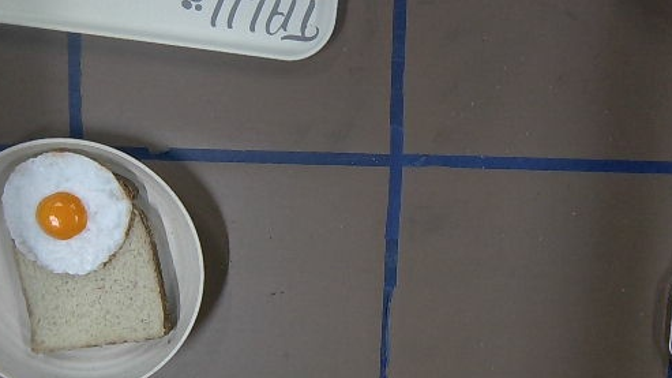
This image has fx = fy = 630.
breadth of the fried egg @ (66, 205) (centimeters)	9
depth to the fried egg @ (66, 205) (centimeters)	46
